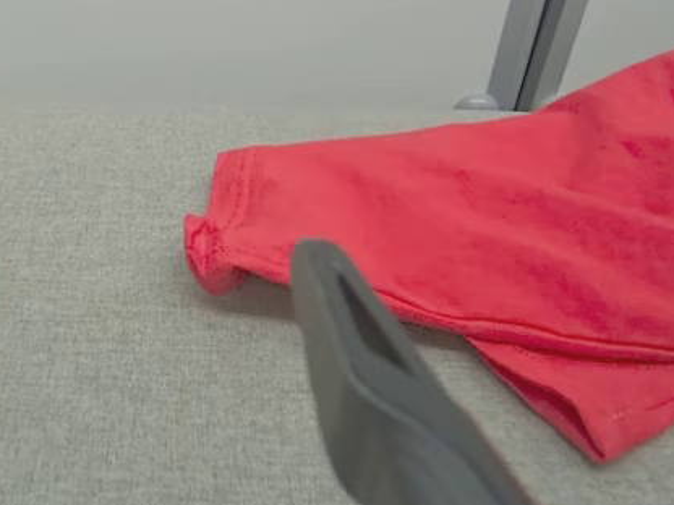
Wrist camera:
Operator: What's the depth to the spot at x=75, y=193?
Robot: Maybe 0.320 metres.
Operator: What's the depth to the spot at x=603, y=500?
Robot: Maybe 0.229 metres.
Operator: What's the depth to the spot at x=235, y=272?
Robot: Maybe 0.275 metres.
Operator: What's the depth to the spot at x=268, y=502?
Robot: Maybe 0.212 metres.
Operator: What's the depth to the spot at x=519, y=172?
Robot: Maybe 0.316 metres.
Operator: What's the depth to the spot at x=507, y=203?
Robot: Maybe 0.302 metres.
